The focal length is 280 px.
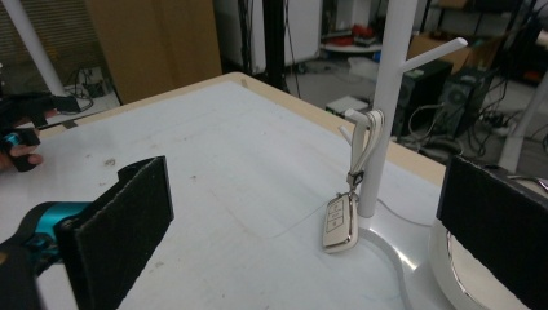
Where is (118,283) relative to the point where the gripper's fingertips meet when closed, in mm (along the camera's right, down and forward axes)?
(-44, 23, -49)

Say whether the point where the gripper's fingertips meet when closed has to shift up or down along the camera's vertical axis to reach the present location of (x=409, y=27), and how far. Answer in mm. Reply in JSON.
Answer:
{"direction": "up", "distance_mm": 103}

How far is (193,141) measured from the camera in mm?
502

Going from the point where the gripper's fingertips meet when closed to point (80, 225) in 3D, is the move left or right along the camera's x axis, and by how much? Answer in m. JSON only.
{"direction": "left", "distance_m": 0.045}

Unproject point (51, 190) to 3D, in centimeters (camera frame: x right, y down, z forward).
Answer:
(-32.9, 5.3, 41.1)

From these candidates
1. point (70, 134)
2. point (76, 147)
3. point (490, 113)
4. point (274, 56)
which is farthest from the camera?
point (490, 113)

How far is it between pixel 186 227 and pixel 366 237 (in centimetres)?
21.3

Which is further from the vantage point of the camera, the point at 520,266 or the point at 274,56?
the point at 274,56

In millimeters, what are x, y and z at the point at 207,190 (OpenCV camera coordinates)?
(-93, 51, 396)

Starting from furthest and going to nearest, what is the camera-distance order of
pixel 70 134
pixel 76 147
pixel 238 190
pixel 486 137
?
pixel 486 137 > pixel 70 134 > pixel 76 147 > pixel 238 190

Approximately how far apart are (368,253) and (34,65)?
306.7cm

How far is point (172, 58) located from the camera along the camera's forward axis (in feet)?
6.32

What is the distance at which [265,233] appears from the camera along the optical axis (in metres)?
0.33

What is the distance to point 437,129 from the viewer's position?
1.60 m

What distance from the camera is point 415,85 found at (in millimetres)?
1430

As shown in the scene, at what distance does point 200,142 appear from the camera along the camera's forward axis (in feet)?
1.63

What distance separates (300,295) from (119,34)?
1985 millimetres

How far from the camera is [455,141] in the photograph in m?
1.56

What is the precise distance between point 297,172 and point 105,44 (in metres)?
1.87

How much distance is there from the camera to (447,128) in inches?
61.00

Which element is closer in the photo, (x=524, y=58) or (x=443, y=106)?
(x=443, y=106)

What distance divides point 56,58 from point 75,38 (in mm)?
220

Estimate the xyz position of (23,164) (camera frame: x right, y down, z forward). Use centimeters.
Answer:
(-39.8, 1.6, 44.4)

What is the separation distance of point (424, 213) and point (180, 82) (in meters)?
1.99

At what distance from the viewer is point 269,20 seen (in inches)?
51.17

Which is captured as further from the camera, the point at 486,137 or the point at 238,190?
the point at 486,137

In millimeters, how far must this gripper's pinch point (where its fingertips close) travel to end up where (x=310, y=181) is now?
294
